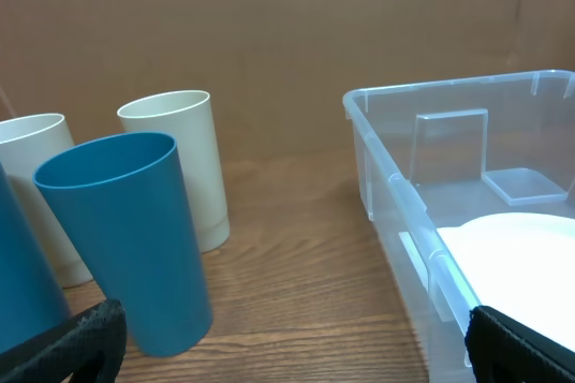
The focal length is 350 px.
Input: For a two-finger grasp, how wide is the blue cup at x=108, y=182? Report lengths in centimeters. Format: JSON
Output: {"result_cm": 7.6}
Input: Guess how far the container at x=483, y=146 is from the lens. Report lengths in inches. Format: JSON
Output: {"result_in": 17.9}
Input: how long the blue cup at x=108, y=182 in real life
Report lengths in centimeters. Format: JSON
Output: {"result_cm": 17.8}
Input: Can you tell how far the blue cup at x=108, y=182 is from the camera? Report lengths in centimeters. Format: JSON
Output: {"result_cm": 19.9}
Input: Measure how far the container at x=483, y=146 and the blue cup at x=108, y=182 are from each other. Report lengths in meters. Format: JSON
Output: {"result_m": 0.437}
